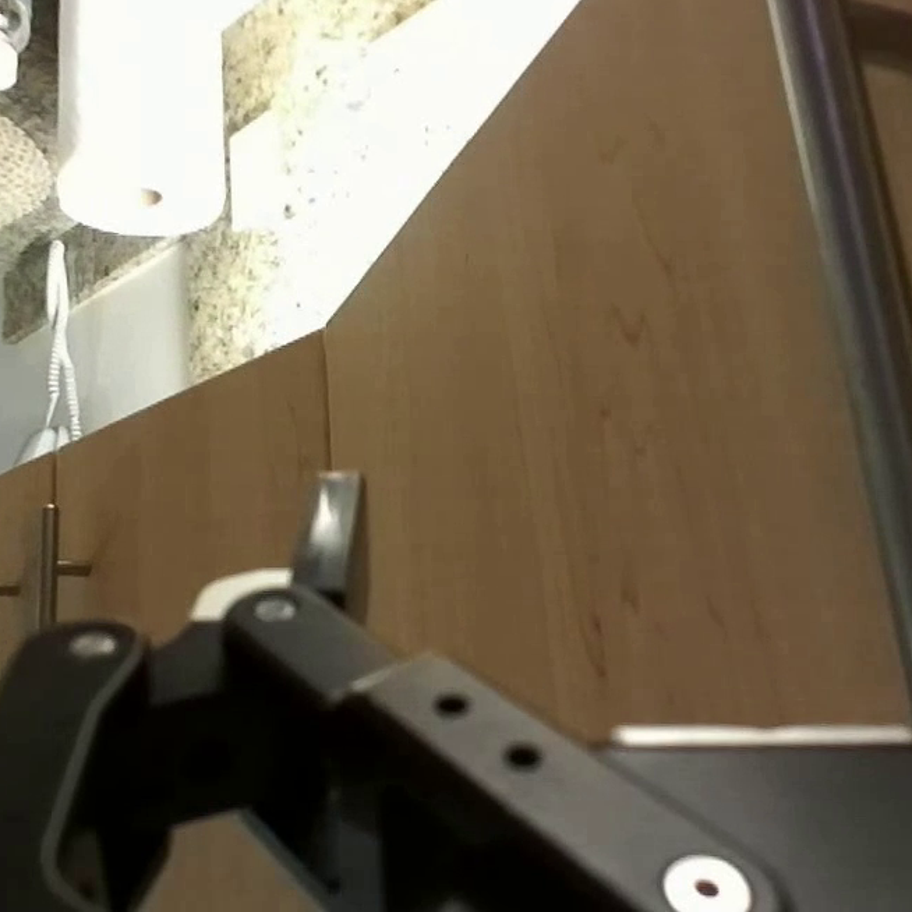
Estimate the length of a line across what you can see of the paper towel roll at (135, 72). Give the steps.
Real size ≈ 15.1 cm
Opposite edges: (60, 72), (221, 72)
Apparent size = 221 - 60 = 161 px
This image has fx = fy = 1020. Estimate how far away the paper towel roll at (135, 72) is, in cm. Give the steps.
Distance = focal length × real size / apparent size = 1020 × 15.1 / 161 = 95.7 cm
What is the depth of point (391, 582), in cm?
43.3
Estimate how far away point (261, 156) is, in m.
1.110
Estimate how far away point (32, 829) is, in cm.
8.3
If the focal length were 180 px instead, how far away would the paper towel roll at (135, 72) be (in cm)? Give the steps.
Distance = focal length × real size / apparent size = 180 × 15.1 / 161 = 16.9 cm
